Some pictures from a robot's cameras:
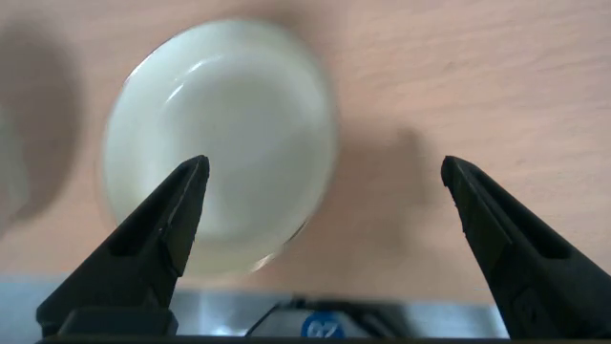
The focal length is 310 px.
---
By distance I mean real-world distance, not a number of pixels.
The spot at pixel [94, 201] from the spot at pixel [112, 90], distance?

The distance is about 88 mm.

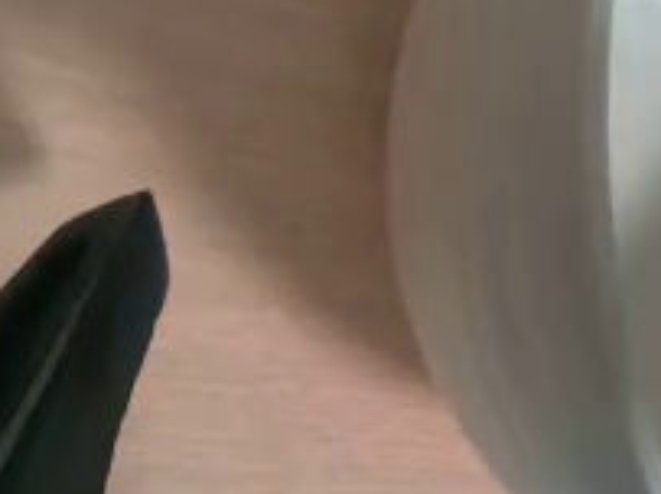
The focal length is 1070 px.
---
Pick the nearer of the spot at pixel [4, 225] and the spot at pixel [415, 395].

The spot at pixel [4, 225] is in front.

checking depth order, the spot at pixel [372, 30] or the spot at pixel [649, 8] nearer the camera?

The spot at pixel [372, 30] sits closer.

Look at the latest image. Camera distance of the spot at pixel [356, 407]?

Looks like 149 mm.

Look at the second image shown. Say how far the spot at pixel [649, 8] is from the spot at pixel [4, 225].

About 112 mm apart.

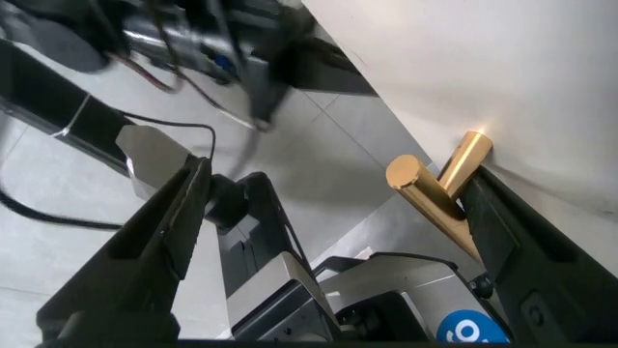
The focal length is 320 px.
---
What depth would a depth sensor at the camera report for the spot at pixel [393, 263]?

Close to 686 mm.

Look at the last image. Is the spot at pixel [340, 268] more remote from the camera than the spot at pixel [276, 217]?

yes

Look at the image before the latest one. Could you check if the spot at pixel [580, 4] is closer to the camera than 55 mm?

no

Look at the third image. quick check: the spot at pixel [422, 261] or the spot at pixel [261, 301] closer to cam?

That would be the spot at pixel [261, 301].

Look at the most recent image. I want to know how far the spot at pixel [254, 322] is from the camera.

I'd estimate 453 mm.

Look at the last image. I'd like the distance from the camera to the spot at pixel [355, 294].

I'd estimate 698 mm.

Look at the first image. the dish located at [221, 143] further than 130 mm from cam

yes

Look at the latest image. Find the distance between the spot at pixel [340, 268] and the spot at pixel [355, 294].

Approximately 76 mm.

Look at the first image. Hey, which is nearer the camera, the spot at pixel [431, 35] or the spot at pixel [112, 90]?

The spot at pixel [431, 35], by the look of it.

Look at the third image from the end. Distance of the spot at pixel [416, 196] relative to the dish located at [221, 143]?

That's roughly 124 mm.

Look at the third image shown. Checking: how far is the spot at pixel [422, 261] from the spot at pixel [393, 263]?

I'd say 64 mm.

